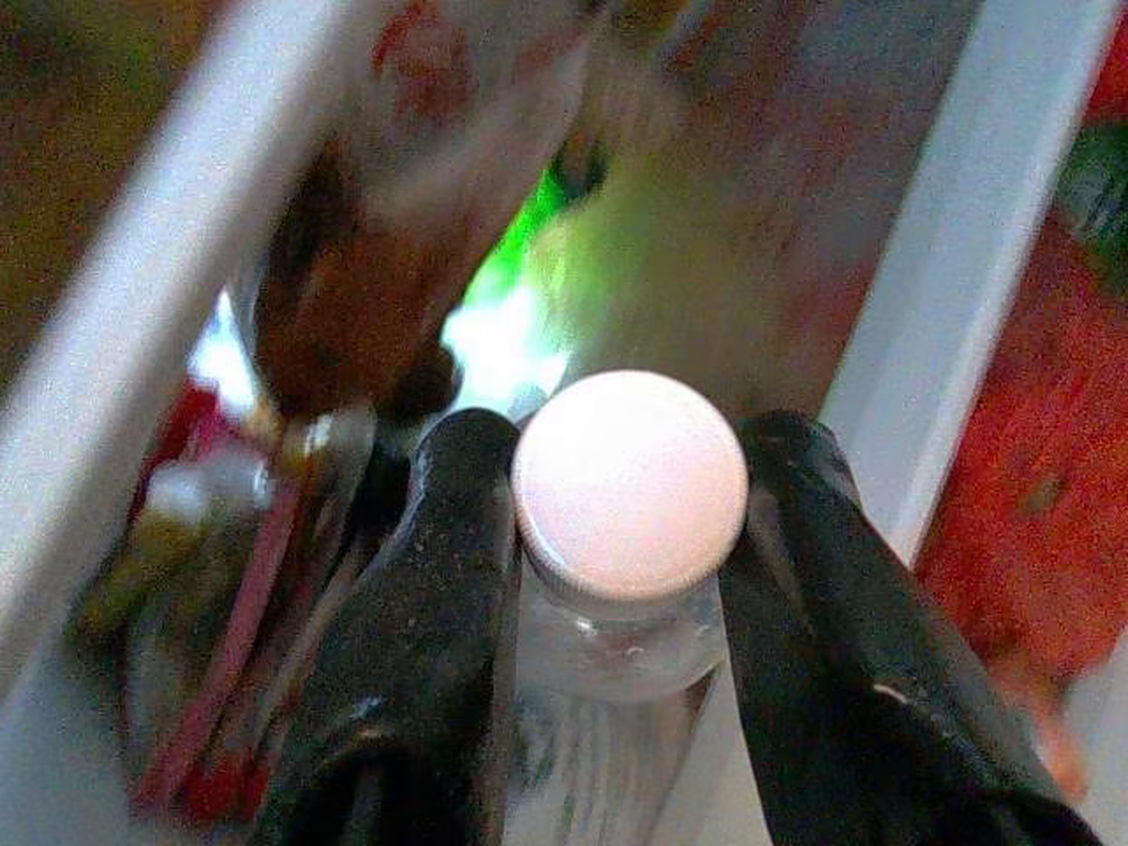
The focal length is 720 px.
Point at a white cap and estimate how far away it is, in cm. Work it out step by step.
Pixel: (628, 466)
Endpoints: (530, 554), (727, 423)
Size in pixels = sqrt((727 - 530)^2 + (554 - 423)^2) = 237 px
Actual size: about 2.8 cm
Depth = focal length * actual size / size in pixels = 720 * 2.8 / 237 = 8.5 cm
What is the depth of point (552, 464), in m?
0.082
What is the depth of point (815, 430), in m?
0.089
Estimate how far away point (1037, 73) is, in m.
0.195
